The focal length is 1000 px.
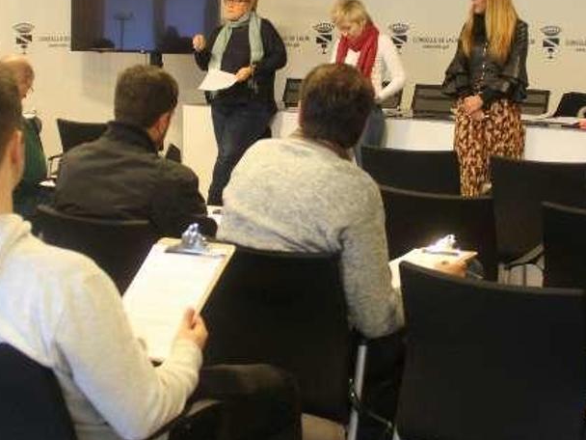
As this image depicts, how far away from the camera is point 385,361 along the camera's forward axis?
106 inches

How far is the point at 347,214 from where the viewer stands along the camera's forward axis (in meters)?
2.40

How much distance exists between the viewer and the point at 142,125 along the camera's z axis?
312cm

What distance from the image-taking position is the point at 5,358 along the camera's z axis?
165cm

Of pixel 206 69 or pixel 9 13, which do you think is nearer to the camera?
pixel 206 69

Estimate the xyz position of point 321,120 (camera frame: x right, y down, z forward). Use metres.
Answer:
(0.07, -0.26, 2.57)

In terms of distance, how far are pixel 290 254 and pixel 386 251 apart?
27cm

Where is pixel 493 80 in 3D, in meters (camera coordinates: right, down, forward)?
(1.05, -0.73, 5.25)

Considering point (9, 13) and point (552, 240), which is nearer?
point (552, 240)

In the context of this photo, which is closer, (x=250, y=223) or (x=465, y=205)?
(x=250, y=223)

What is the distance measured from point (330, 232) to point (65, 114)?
6945 millimetres

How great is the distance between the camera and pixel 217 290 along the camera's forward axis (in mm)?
2509

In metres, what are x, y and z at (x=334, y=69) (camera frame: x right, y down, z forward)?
(0.11, -0.39, 2.61)

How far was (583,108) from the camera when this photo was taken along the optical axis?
21.4 feet

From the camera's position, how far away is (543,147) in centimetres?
552

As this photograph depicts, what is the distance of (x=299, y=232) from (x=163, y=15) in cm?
568

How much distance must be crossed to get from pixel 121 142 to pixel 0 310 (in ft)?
4.87

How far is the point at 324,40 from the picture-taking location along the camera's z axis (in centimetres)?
817

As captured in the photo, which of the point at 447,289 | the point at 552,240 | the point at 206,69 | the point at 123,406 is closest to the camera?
the point at 123,406

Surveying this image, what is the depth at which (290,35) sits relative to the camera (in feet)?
27.2

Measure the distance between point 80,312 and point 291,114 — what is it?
505 cm

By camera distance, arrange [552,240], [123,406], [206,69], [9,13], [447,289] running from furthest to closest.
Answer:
[9,13], [206,69], [552,240], [447,289], [123,406]

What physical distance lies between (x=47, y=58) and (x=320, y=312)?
698 centimetres
